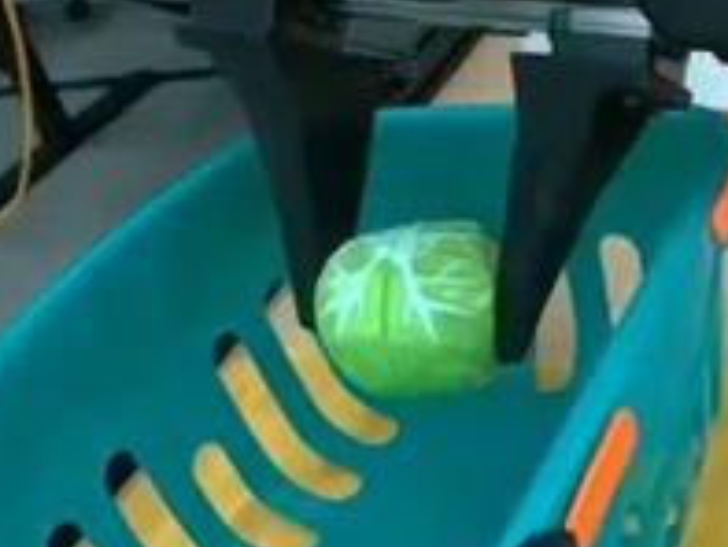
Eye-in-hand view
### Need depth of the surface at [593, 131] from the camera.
about 26.6 centimetres

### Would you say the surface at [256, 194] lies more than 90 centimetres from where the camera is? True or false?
false

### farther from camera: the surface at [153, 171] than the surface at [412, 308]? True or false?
true

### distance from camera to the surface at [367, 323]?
about 28.9 centimetres

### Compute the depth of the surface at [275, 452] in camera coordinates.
about 37.4 centimetres

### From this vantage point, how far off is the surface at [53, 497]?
about 30.9 centimetres

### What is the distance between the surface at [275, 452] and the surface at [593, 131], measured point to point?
about 15.9 centimetres

